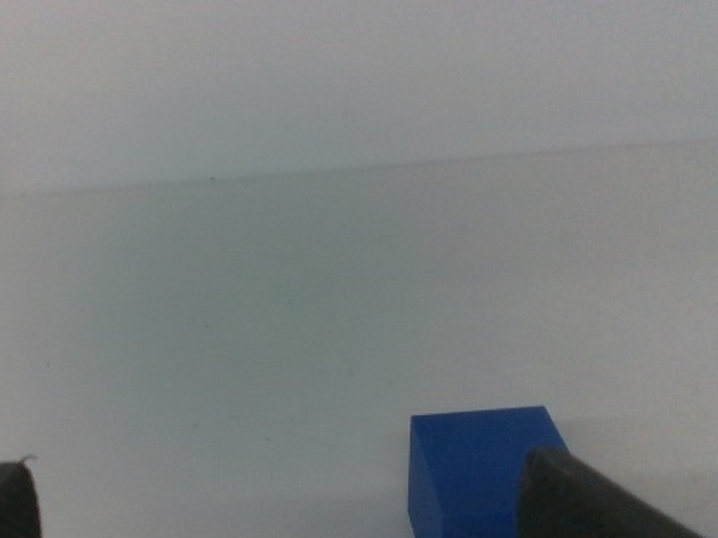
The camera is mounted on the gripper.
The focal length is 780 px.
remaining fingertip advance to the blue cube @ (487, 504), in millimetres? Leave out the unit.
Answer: 114
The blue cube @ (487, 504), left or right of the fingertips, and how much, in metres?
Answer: right by 0.072
